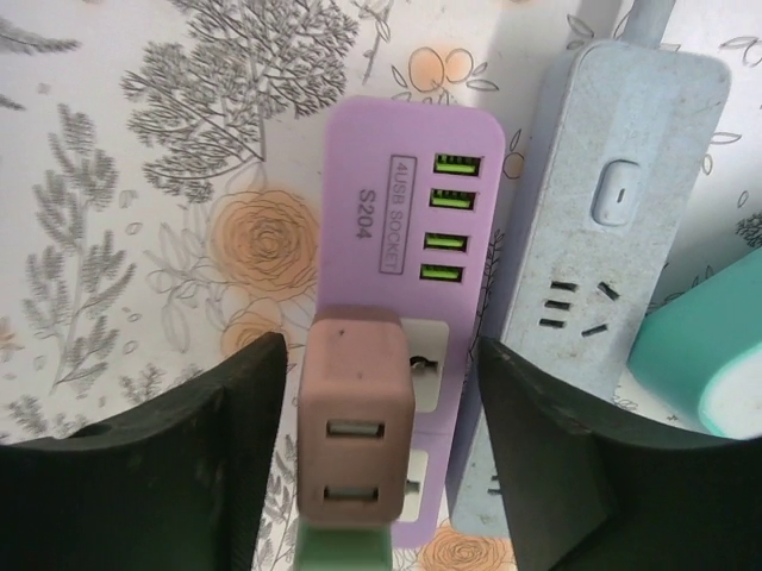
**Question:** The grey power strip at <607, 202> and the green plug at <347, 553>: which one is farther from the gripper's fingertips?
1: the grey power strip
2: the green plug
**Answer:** 1: the grey power strip

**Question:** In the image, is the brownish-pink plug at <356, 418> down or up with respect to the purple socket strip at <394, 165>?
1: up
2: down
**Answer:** 2: down

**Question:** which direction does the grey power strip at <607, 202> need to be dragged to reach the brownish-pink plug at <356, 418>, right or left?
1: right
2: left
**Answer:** 2: left

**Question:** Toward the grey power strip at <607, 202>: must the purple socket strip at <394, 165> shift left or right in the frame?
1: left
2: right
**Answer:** 2: right

